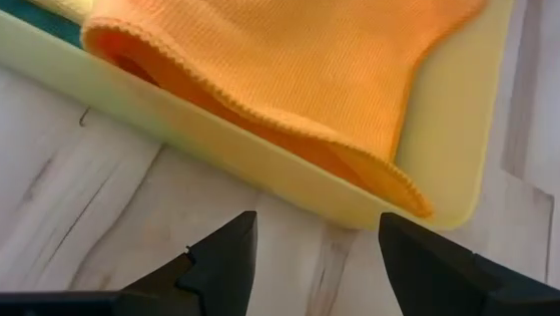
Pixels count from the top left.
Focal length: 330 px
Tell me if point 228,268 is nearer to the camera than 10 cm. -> yes
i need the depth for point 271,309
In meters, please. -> approximately 0.148 m
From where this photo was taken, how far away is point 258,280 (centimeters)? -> approximately 15.2 cm
